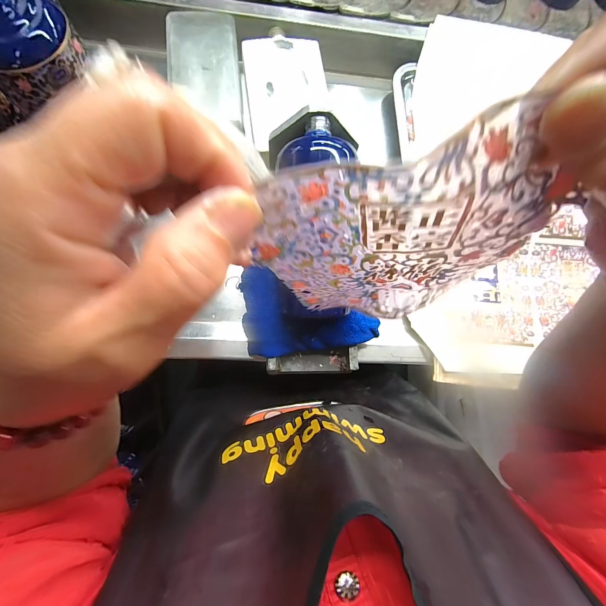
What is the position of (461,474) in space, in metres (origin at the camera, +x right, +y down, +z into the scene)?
(0.117, 0.127, 0.212)

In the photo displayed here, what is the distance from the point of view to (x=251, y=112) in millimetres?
363

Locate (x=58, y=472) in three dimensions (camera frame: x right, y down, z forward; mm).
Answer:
(-153, 106, 179)

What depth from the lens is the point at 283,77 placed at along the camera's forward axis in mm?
375

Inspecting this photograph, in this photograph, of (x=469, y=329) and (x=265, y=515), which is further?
(x=469, y=329)

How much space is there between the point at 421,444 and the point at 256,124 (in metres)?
0.398

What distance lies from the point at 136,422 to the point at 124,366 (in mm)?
836

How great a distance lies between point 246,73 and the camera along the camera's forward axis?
0.375 m

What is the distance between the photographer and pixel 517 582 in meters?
0.150

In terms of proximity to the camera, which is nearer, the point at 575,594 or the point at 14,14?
the point at 575,594

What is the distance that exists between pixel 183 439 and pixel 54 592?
12.7cm

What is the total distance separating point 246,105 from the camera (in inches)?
14.38

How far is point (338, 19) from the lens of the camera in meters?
0.422

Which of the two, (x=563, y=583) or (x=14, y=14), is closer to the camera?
(x=563, y=583)

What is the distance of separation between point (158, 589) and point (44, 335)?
162mm

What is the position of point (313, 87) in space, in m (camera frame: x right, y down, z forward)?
(0.014, -0.282, 0.375)

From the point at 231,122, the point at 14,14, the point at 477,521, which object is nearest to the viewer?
the point at 477,521

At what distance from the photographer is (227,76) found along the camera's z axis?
37.1 cm

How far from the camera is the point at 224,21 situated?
1.269 feet

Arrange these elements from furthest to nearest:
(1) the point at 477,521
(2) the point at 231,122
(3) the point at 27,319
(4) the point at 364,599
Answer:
(2) the point at 231,122 → (1) the point at 477,521 → (4) the point at 364,599 → (3) the point at 27,319

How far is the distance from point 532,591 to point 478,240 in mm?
183

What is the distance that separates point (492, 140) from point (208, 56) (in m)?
0.434

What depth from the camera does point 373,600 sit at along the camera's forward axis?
0.471 feet
